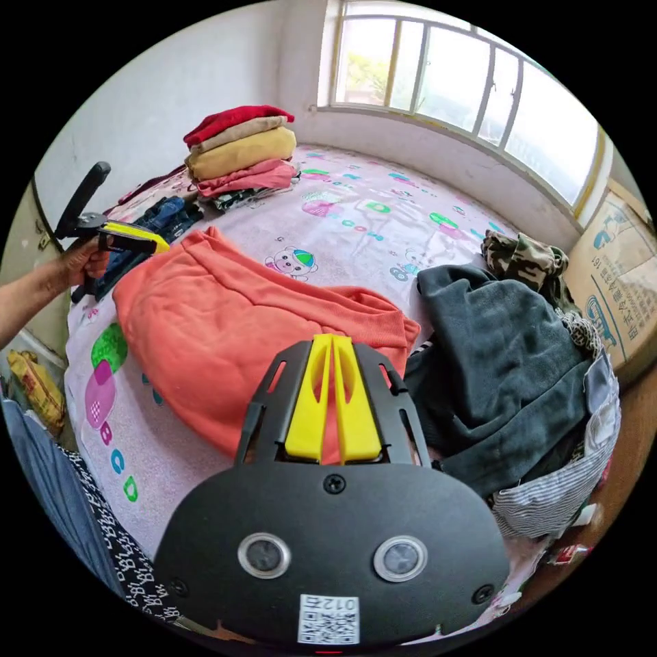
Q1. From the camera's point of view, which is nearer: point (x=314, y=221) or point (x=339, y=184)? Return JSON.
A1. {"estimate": "point (x=314, y=221)"}

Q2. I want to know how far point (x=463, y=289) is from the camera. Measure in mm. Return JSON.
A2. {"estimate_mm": 406}

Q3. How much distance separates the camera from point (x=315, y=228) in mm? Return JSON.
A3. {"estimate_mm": 566}

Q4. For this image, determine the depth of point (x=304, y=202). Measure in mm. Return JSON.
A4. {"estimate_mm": 666}

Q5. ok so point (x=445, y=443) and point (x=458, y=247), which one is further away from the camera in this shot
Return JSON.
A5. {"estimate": "point (x=458, y=247)"}

